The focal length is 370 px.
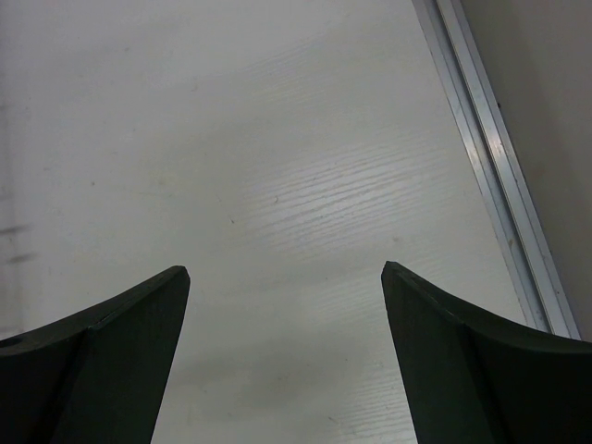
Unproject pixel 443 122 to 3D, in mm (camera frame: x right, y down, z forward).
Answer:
(105, -73, 262)

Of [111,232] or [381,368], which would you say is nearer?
[381,368]

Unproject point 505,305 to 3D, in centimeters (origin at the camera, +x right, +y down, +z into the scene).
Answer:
(14.0, 5.5, 24.5)

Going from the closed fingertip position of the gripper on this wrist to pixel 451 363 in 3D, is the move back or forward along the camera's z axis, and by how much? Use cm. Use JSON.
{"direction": "back", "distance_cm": 6.7}

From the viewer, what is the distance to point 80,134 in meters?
0.305

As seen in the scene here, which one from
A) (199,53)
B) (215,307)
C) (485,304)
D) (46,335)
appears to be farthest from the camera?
(199,53)

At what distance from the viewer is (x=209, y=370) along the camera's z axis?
10.64 inches

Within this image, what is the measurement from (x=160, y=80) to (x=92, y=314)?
256 millimetres

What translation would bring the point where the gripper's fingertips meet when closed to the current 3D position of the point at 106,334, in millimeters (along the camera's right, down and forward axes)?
(-40, 7, -63)

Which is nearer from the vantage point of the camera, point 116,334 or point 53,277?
point 116,334

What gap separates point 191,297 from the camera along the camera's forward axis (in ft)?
0.911

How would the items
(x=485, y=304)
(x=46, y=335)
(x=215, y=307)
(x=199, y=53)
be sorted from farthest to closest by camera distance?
(x=199, y=53) > (x=215, y=307) > (x=485, y=304) > (x=46, y=335)

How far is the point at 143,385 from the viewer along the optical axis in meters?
0.106

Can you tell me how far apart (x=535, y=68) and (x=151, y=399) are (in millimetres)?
302

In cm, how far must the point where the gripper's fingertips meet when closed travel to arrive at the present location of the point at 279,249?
12.2

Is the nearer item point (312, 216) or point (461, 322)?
point (461, 322)

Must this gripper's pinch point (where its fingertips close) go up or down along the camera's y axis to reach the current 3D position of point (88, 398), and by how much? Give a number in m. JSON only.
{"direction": "down", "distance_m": 0.019}

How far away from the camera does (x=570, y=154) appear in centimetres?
24.3

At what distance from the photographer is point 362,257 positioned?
26.2cm

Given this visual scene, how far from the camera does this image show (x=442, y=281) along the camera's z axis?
0.252 meters

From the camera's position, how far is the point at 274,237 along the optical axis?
27.2 cm

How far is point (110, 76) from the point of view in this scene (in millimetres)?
306

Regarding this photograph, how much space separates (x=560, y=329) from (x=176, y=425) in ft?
0.941

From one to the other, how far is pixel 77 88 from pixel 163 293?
0.275 metres

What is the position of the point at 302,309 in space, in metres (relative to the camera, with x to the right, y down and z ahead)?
(0.004, 0.061, 0.264)

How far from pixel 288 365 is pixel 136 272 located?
13.8cm
